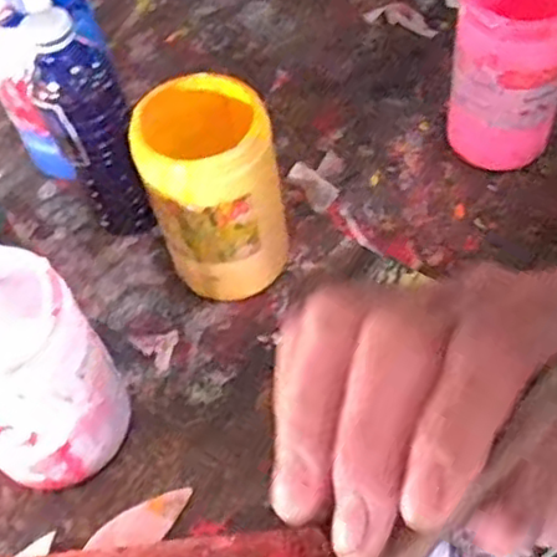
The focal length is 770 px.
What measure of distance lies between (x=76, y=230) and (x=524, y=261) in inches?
15.39

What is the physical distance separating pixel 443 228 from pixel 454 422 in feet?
1.611

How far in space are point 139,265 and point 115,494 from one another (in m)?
0.188

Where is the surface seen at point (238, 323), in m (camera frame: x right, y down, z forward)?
(-0.030, 0.035, 0.629)

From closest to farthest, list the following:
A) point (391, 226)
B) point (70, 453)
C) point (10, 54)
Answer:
point (70, 453) < point (10, 54) < point (391, 226)

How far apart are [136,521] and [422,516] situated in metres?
0.402

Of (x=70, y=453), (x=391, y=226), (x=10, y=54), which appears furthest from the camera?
(x=391, y=226)

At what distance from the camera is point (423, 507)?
0.182 metres

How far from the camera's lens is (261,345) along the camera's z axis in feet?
2.025

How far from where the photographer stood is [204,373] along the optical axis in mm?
608

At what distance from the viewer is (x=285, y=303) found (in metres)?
0.632

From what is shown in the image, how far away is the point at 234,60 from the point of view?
2.631ft

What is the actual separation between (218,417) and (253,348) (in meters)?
0.061

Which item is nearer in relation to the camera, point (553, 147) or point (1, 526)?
point (1, 526)

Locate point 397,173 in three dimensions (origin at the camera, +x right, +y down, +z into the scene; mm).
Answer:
(110, -98, 698)

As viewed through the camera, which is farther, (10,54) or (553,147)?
(553,147)

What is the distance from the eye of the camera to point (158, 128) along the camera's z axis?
59.8 cm

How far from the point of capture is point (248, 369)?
1.991 ft

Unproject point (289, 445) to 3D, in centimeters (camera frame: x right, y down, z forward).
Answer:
(0.4, 4.5, 21.4)

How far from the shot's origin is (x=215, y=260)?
58.4 centimetres

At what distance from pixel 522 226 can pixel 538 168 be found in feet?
0.197

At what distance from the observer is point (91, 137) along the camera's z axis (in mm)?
596
